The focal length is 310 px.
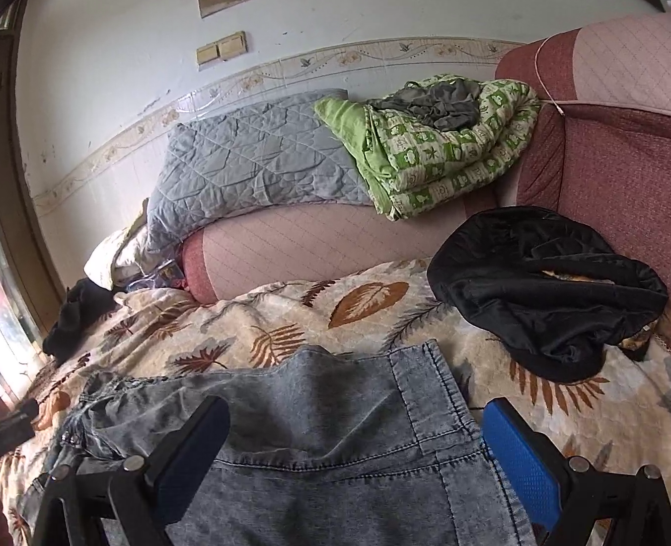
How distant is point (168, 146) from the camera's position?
756mm

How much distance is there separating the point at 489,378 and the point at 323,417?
198mm

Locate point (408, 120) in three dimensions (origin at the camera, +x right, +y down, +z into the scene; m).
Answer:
(0.144, -0.320, 0.566)

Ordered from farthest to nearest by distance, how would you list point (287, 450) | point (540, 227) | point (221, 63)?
point (221, 63) > point (540, 227) > point (287, 450)

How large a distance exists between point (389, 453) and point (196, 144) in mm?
839

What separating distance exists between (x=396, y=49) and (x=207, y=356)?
0.955 metres

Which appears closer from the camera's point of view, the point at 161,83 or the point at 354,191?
the point at 354,191

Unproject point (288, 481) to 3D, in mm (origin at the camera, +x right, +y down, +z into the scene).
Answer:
(-48, 195, 238)

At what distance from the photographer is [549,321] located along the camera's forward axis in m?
0.330

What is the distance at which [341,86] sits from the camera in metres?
0.794

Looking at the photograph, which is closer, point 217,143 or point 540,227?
point 540,227

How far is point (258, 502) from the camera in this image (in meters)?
0.220

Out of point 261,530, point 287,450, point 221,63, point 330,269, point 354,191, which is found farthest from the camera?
point 221,63

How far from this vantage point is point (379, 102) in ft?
2.126

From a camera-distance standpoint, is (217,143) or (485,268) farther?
(217,143)

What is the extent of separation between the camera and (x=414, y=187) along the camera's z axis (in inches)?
22.11

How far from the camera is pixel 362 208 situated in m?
0.652

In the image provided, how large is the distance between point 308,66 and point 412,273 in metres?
0.696

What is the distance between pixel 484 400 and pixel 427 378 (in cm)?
7.4

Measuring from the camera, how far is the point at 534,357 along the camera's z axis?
11.62 inches

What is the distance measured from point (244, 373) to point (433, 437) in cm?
28.4

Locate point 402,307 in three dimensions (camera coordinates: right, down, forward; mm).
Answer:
(110, 56, 493)

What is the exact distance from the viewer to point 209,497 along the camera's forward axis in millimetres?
229
